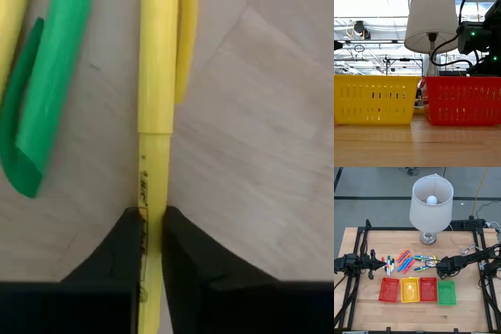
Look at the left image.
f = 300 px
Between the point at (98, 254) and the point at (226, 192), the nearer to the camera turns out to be the point at (98, 254).
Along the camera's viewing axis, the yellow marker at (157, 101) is 7.5 cm out.
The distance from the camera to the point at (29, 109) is 6.5 cm.
